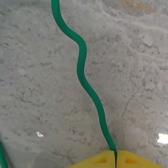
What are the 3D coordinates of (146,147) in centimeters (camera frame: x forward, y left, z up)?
(9.4, -3.2, -3.2)

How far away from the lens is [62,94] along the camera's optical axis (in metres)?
0.095

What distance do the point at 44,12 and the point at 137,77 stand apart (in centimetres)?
5.2

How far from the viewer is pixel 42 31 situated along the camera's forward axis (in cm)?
9.2

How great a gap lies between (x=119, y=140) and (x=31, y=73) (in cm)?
5.4

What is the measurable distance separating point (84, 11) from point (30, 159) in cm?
7.8

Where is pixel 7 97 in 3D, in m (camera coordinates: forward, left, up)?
(0.099, 0.037, -0.007)

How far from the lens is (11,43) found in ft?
0.311

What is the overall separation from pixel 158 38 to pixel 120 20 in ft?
0.065

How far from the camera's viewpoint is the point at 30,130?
10.0cm

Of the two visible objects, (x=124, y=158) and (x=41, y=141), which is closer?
(x=124, y=158)

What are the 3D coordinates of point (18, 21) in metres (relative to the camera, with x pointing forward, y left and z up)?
(0.093, 0.029, 0.028)

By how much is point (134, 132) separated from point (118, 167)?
2.6cm

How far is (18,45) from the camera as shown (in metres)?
0.095

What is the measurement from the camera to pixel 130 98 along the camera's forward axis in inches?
3.61

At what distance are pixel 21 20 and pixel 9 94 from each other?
0.115ft

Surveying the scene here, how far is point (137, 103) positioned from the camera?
0.091 m

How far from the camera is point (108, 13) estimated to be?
0.287 ft

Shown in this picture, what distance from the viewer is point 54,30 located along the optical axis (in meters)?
0.092
